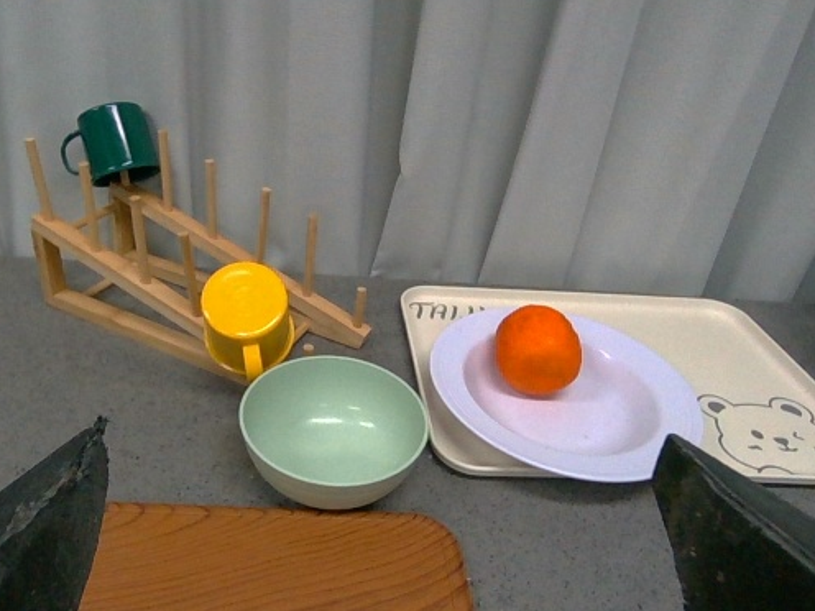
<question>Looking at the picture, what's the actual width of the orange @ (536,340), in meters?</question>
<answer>0.071m</answer>
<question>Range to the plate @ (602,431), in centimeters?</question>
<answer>55.7cm</answer>
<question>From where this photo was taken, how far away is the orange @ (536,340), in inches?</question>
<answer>21.9in</answer>
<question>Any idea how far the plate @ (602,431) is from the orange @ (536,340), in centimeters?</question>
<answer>9.6cm</answer>
